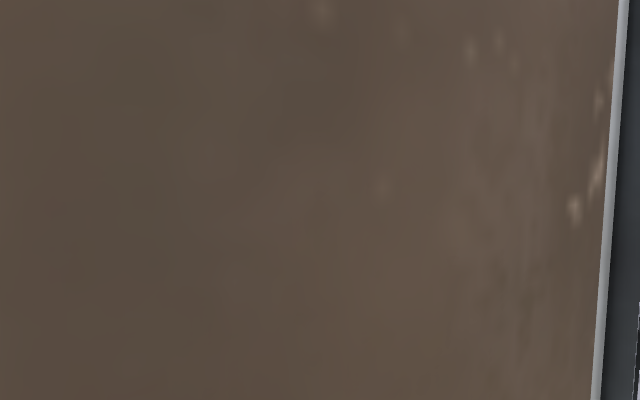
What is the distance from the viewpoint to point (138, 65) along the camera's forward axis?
201 millimetres

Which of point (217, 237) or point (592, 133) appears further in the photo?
point (592, 133)

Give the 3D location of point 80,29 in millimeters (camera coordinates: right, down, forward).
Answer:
(-83, -59, 185)

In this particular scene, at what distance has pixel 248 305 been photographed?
24.7cm

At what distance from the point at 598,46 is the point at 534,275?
24.2cm

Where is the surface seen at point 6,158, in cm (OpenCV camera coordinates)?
(-10.1, -1.3, 17.3)

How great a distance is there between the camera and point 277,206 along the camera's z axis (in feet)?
0.833

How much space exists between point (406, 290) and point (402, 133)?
0.097 meters

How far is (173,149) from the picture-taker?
0.701ft

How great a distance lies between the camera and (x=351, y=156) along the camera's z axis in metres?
0.287

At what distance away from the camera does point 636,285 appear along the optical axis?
0.647 m

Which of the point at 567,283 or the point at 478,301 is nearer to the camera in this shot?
the point at 478,301

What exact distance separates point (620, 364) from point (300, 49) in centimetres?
62.5

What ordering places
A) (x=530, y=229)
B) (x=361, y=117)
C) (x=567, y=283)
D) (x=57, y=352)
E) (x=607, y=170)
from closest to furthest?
(x=57, y=352), (x=361, y=117), (x=530, y=229), (x=567, y=283), (x=607, y=170)

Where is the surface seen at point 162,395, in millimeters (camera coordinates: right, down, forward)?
(-65, 80, 219)

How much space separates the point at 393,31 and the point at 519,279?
0.813 feet

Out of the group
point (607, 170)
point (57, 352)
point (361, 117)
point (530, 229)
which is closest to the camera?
point (57, 352)

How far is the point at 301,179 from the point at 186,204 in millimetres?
64

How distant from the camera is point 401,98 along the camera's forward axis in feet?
1.029

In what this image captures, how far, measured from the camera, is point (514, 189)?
1.392 feet

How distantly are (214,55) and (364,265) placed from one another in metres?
0.144

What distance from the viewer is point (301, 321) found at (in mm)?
271
